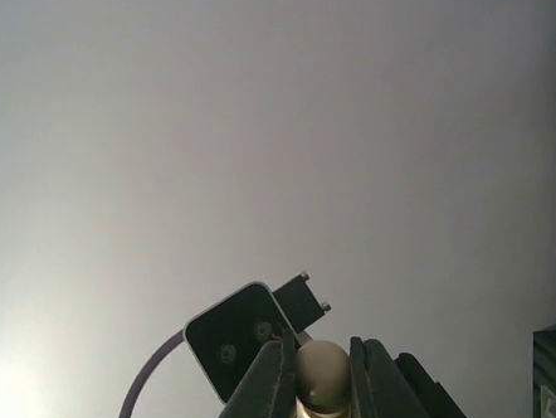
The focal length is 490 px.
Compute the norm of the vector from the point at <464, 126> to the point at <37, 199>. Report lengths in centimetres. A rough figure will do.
53 centimetres.
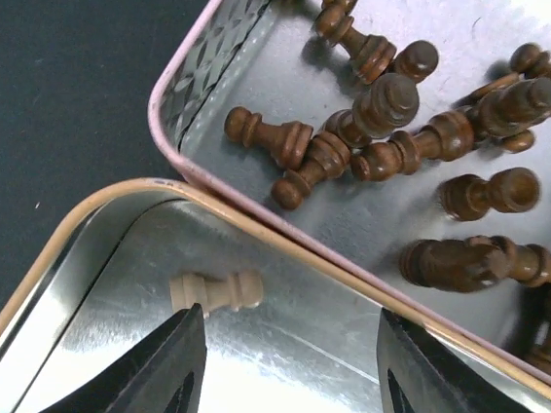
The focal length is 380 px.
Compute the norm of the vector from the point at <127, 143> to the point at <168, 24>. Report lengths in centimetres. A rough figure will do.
5 centimetres.
